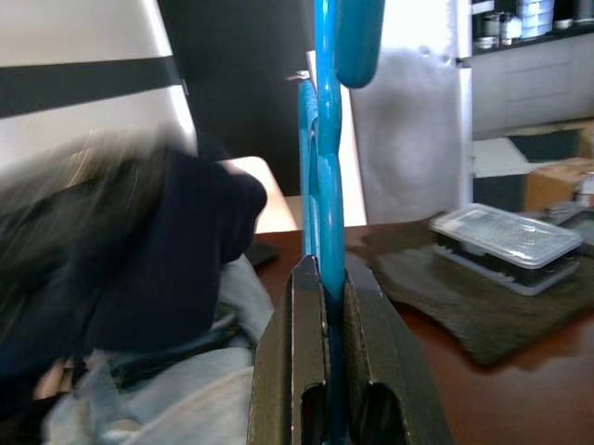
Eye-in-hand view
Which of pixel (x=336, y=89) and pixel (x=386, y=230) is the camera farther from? pixel (x=386, y=230)
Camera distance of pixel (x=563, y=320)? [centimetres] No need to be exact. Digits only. 37
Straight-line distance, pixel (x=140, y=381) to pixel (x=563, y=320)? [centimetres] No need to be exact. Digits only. 39
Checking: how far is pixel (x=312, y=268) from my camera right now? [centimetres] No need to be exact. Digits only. 9
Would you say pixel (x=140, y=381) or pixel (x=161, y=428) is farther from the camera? pixel (x=140, y=381)
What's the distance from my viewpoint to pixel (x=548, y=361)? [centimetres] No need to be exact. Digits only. 34
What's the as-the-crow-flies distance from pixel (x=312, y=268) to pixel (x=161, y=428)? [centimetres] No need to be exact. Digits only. 16
